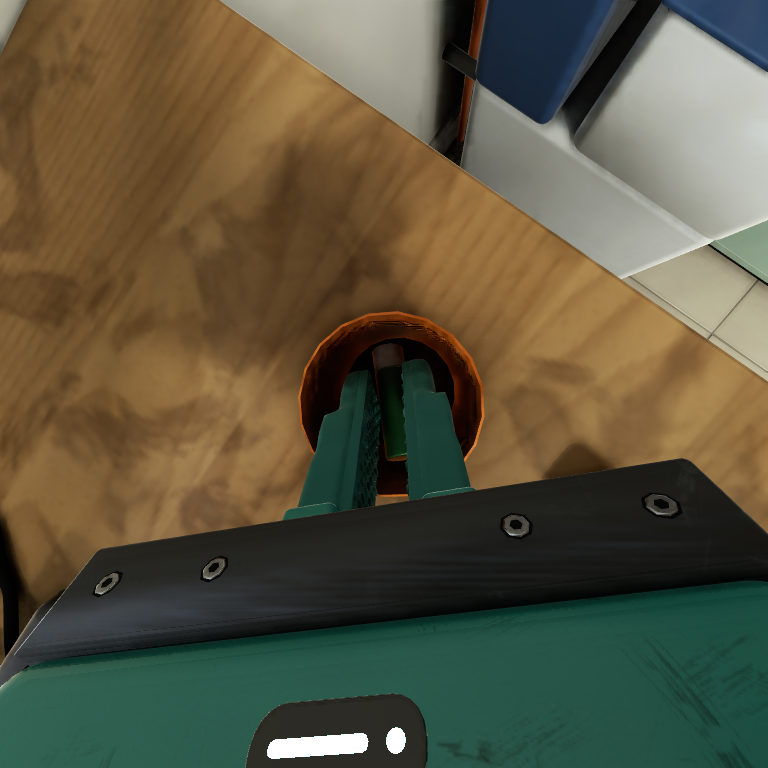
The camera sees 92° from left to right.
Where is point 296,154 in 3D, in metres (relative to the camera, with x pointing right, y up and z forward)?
(-0.043, 0.113, 0.179)

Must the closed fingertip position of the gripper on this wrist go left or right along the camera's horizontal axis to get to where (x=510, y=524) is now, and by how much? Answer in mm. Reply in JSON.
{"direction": "right", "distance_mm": 17}

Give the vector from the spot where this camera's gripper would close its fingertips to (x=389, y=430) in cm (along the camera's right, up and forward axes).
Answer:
(-0.1, -1.8, -0.6)

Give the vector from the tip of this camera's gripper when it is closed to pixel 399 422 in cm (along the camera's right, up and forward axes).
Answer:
(0.3, -1.5, -0.6)

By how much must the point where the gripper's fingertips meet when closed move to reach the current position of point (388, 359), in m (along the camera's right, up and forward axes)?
(-0.001, 0.011, 0.004)

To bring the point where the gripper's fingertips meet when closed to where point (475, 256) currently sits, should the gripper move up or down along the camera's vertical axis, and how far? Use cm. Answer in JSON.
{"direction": "up", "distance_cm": 6.1}

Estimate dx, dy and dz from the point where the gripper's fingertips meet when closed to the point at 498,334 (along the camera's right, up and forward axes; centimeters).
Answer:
(5.2, 2.4, 2.2)

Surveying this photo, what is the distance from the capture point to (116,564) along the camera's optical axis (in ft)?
0.225

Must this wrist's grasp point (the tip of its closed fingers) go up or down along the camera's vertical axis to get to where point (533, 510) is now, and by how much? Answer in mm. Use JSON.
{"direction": "down", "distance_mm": 19}

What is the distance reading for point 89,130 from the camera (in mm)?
191

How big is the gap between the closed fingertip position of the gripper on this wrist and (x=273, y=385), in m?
0.070

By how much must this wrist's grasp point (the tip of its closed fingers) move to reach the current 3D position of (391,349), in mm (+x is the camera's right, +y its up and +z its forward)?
(0, 16, 5)

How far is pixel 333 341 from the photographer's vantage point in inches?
5.34

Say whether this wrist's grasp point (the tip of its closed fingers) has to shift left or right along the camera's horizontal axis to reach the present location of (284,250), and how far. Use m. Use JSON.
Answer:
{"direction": "left", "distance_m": 0.053}

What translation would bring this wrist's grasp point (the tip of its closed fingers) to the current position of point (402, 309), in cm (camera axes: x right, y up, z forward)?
(0.6, 3.7, 2.6)

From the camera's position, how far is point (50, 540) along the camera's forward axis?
0.212 metres

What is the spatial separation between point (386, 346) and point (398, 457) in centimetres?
4.8

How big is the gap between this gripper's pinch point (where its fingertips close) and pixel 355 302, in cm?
5.3
